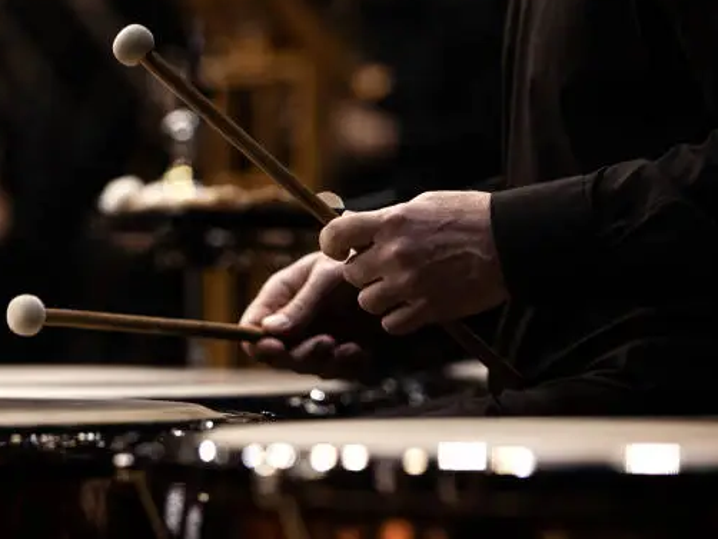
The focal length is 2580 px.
Where along the depth axis is the wooden mallet shaft seen at 256,153, counting from the camera? No need to be exact.
1.7 m

Can u tell how long the wooden mallet shaft seen at 256,153 is
No need to be exact.
0.4 m

